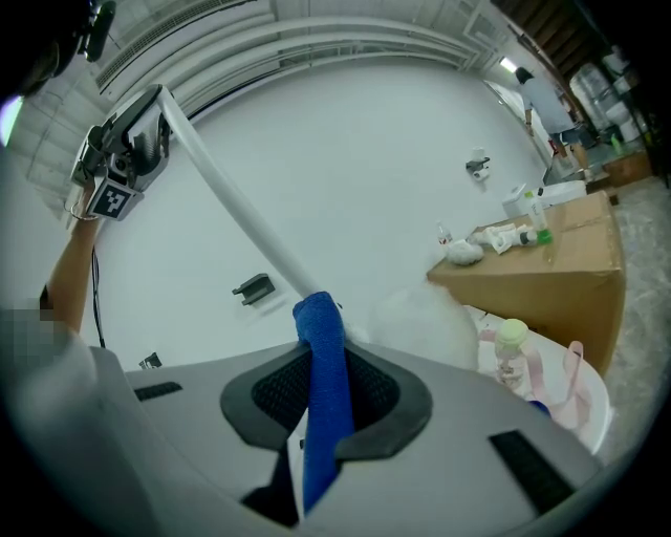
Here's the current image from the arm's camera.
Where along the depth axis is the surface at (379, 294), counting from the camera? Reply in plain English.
Roughly 31.7 inches from the viewpoint.

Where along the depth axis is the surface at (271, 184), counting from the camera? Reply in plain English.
I'd say 32.2 inches.

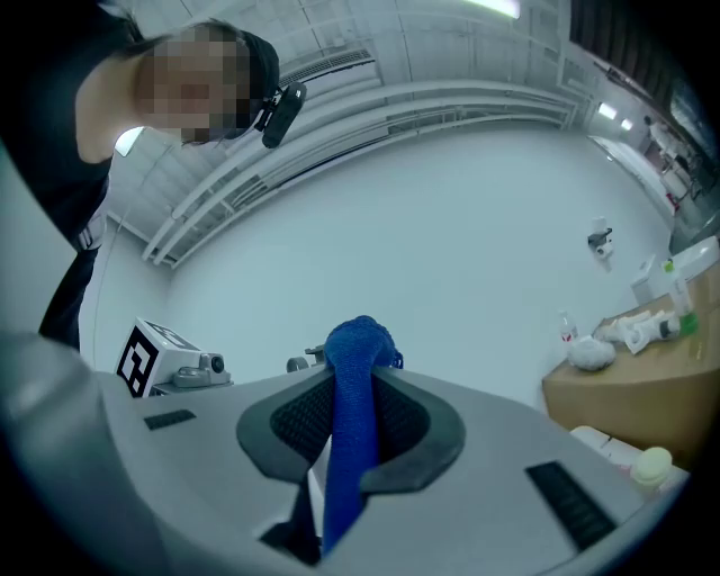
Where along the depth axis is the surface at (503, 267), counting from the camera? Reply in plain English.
Roughly 26.3 inches from the viewpoint.

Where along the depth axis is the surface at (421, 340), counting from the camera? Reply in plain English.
I'd say 26.1 inches.

